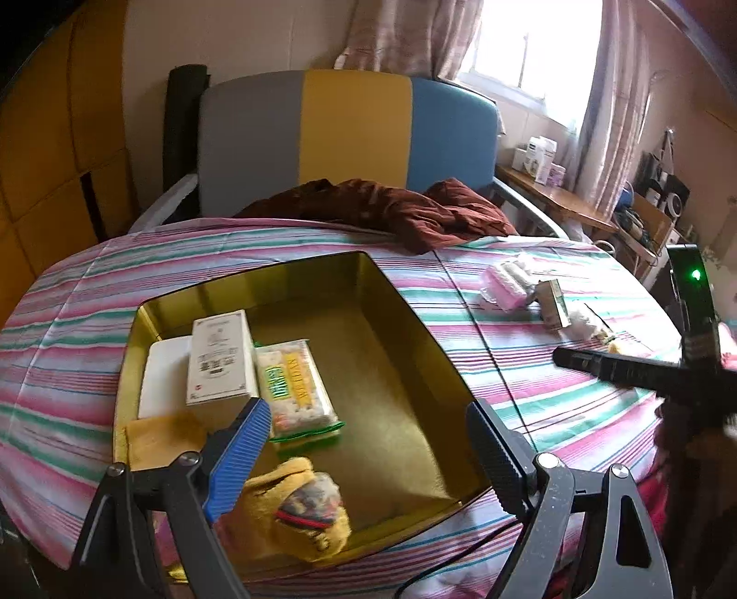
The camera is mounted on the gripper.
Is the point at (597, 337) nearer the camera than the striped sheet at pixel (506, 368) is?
no

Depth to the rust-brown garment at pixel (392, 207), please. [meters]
0.435 meters

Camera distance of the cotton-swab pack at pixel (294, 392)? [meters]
0.224 meters

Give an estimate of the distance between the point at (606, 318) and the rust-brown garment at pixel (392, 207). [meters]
0.463 meters

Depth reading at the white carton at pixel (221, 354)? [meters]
0.208 meters

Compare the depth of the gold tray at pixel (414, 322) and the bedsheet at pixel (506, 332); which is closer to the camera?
the gold tray

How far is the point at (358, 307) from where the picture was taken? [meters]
0.337 meters

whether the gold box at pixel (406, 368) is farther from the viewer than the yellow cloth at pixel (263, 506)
yes

